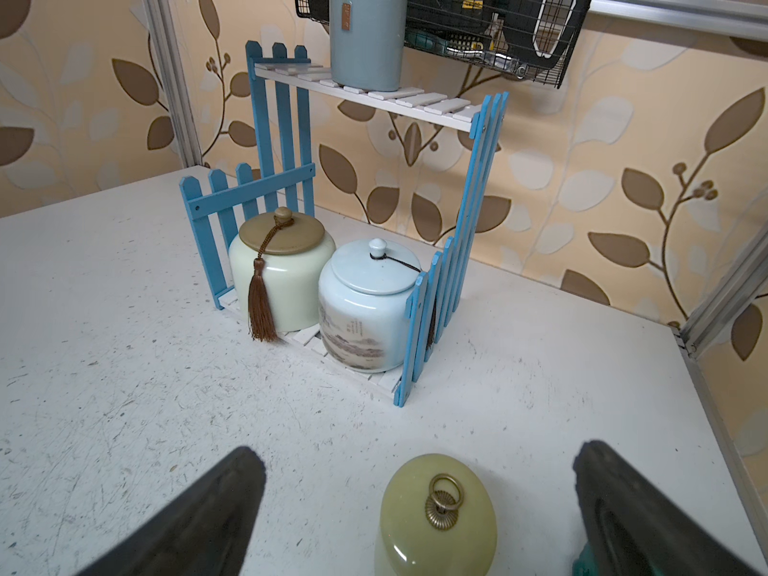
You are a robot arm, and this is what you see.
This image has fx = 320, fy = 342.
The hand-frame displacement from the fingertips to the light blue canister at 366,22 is 5.0 cm to the left, 15.7 cm up and 31.9 cm forward.
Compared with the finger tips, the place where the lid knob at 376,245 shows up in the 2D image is higher.
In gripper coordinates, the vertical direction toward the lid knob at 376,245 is down.
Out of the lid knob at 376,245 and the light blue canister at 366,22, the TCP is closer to the lid knob.
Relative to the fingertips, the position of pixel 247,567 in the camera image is lower.
